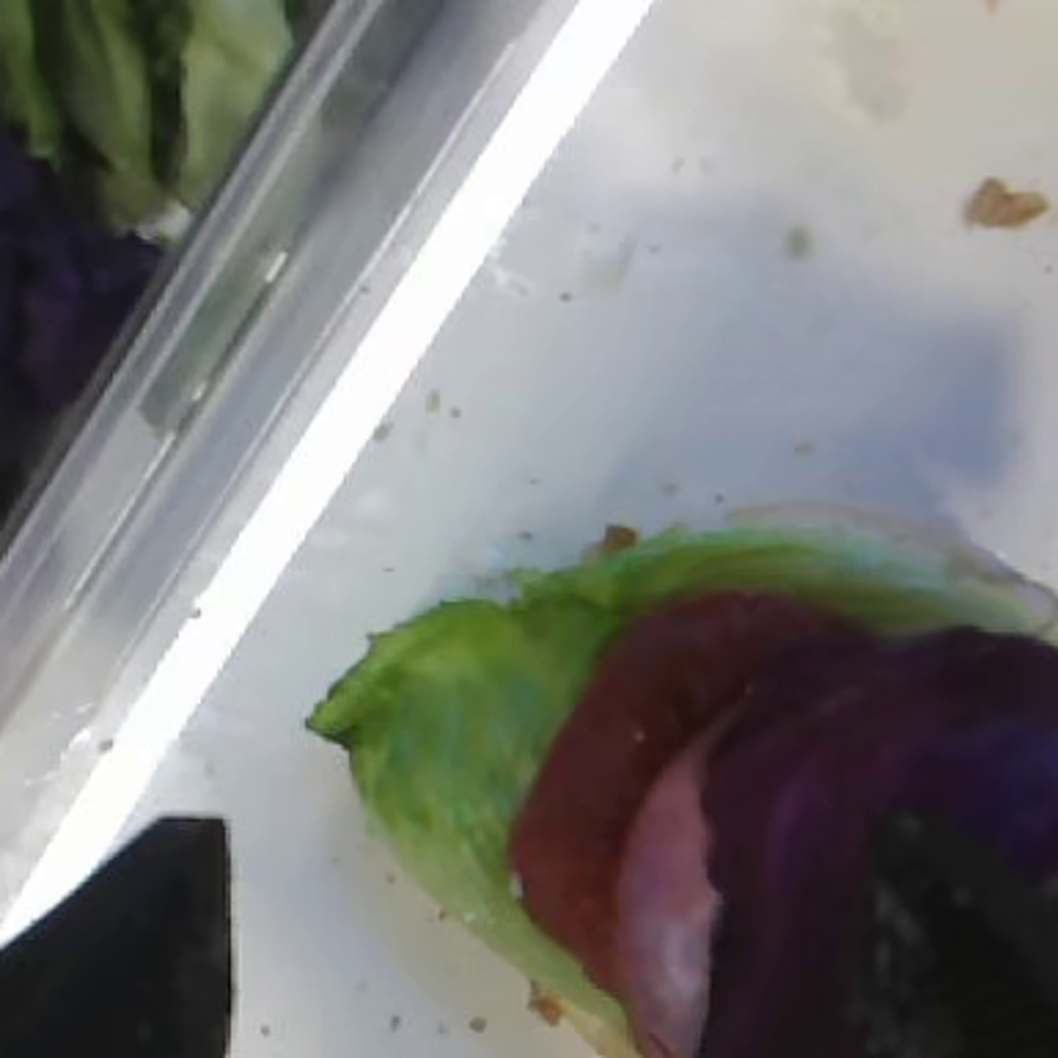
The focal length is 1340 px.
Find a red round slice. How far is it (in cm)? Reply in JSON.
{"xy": [685, 658], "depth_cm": 17.5}
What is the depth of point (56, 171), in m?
0.184
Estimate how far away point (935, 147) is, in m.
0.184
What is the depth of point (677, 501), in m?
0.198
